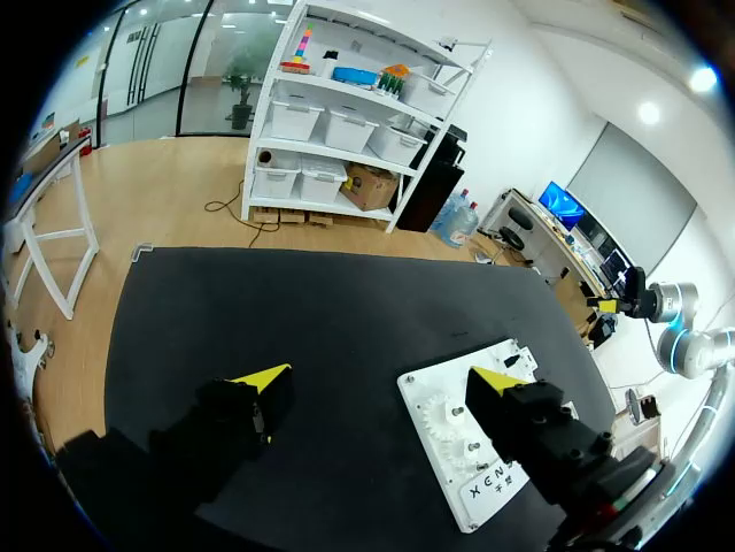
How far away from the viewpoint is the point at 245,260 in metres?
0.310

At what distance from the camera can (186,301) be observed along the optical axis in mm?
226

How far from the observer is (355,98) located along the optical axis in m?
1.371

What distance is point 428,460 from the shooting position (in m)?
0.228

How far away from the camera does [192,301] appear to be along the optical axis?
230mm

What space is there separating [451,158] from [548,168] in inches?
67.83

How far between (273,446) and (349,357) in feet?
0.466

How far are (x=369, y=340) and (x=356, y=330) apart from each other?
0.022m

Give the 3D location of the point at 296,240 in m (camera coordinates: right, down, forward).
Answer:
(-0.491, -0.240, 1.382)

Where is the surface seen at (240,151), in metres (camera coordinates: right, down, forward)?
(-1.362, -1.279, 1.853)

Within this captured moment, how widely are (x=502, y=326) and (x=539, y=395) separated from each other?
45.6 centimetres

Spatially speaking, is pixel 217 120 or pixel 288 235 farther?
pixel 217 120

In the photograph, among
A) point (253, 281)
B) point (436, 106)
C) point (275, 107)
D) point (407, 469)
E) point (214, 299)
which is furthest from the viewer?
point (436, 106)

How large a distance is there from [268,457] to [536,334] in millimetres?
614

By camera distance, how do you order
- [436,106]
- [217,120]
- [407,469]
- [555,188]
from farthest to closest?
[555,188] > [217,120] > [436,106] > [407,469]

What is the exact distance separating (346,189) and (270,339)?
1.573 metres

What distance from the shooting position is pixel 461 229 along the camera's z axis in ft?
6.569

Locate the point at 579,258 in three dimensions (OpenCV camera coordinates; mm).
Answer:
(2061, -234, 1848)

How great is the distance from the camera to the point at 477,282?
0.544m

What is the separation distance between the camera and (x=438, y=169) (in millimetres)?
1628

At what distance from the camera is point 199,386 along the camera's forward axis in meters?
0.177

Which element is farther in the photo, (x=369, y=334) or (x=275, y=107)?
(x=275, y=107)
